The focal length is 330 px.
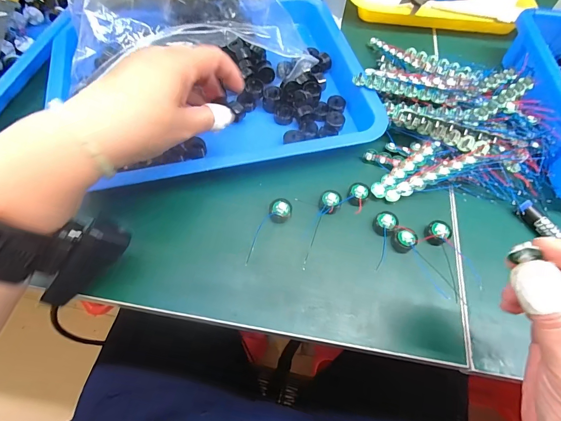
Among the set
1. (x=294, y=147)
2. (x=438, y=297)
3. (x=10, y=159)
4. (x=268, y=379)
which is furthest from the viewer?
(x=268, y=379)

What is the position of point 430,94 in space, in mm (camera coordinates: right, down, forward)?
(157, -121, 341)

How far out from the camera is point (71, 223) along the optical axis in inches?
9.37

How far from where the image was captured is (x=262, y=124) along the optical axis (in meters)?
0.36

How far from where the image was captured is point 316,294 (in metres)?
0.28

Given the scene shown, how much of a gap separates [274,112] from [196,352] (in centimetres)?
36.9

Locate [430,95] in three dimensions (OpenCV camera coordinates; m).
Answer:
(0.157, -0.120, 0.341)

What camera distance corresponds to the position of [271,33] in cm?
34.3

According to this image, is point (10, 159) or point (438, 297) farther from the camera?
point (438, 297)

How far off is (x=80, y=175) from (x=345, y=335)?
220 millimetres

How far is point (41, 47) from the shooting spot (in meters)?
0.37

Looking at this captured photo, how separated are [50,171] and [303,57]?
0.911ft

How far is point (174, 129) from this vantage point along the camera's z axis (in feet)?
0.79

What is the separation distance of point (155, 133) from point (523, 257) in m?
0.24

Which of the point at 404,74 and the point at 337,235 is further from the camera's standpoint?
the point at 404,74

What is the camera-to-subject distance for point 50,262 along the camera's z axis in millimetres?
221

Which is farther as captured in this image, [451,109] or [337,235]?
[451,109]

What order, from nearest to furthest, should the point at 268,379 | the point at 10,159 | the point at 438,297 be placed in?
the point at 10,159
the point at 438,297
the point at 268,379

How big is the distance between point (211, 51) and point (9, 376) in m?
0.82

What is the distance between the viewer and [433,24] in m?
0.44

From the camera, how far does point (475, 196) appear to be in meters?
0.33

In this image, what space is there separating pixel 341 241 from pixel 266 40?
0.22 metres

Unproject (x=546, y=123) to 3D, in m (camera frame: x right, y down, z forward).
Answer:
(0.266, -0.087, 0.326)
